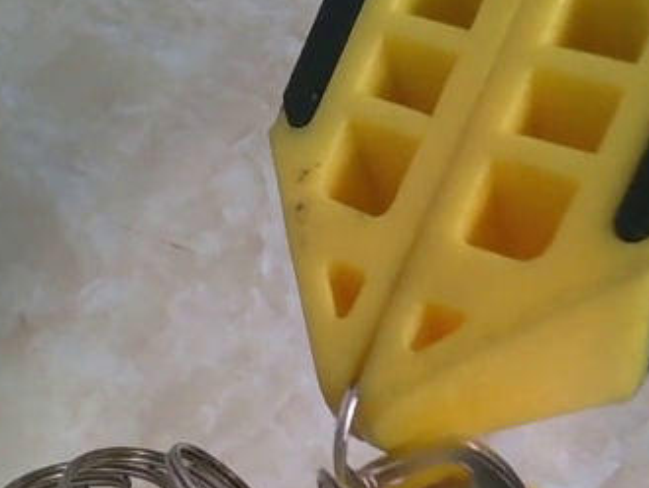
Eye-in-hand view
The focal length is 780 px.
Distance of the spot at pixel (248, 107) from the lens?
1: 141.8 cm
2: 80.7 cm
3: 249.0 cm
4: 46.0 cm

4

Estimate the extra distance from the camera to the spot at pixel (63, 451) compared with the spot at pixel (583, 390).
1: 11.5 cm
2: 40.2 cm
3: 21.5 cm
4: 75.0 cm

3

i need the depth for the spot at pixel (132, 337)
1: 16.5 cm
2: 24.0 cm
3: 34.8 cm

3

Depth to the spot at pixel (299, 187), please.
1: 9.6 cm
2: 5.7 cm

1

